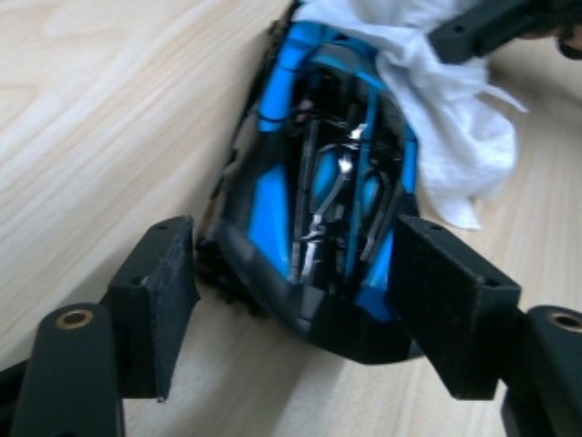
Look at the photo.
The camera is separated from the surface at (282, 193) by 106 mm.
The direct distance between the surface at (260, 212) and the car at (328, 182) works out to 26 mm.
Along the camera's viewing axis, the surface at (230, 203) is 88 mm out.
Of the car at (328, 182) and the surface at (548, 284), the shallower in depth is the car at (328, 182).
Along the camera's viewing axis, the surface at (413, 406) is 129 mm out.
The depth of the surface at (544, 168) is 235 mm.
